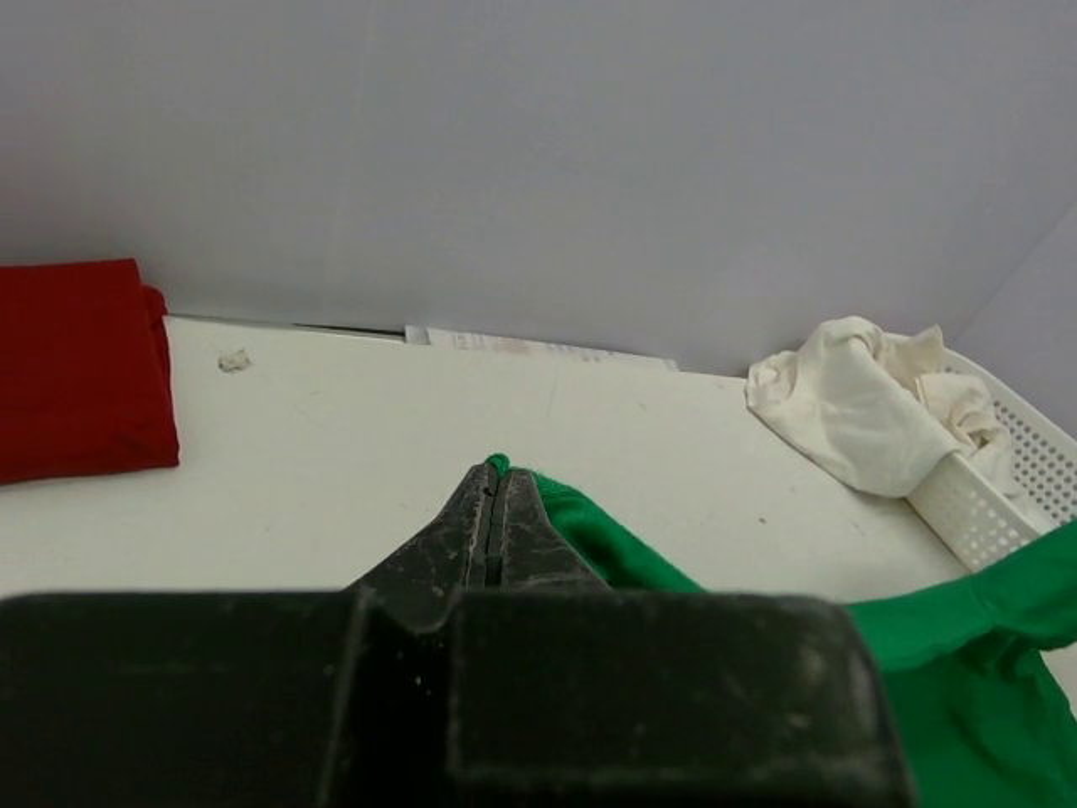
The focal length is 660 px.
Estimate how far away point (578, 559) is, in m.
0.09
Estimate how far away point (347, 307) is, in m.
0.64
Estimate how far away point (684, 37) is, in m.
0.55
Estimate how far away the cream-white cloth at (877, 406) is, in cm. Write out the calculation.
Actual span ≈ 27.5 cm
Edges: (747, 405), (991, 408)
Apparent span = √((991 − 747)² + (408 − 405)²) = 244 px
Distance from the camera = focal length × actual span / apparent span = 660 × 27.5 / 244 = 74.4 cm
